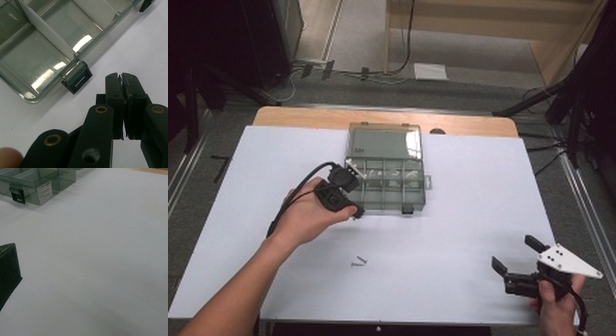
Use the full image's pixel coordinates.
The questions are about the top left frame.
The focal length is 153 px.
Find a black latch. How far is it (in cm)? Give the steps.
Pixel: (76, 79)
Opposite edges: (66, 87), (87, 65)
Apparent size = √((87 − 66)² + (87 − 65)²) = 30 px
Real size ≈ 2.7 cm
Depth = focal length × real size ÷ apparent size = 153 × 2.7 ÷ 30 = 13.8 cm
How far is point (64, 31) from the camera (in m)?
0.158
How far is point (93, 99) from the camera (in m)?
0.160
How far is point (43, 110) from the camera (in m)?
0.149
